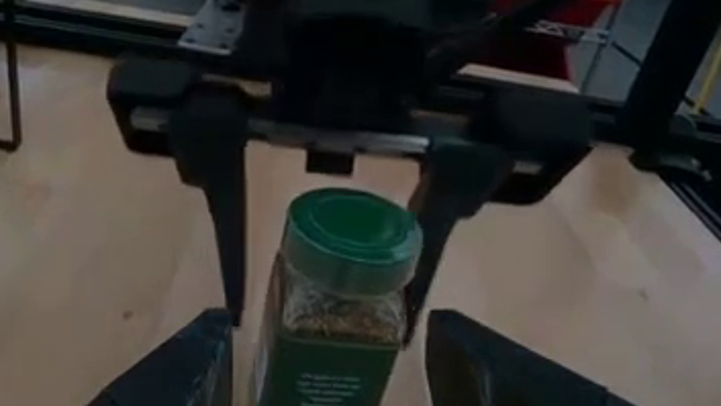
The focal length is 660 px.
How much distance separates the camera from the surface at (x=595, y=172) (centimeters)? 59 cm
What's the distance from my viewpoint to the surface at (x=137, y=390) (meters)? 0.07 m
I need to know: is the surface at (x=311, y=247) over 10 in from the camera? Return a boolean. false
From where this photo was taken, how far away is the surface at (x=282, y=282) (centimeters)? 20 cm
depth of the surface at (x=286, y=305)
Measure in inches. 8 in
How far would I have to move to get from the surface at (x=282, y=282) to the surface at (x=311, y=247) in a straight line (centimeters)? 2 cm
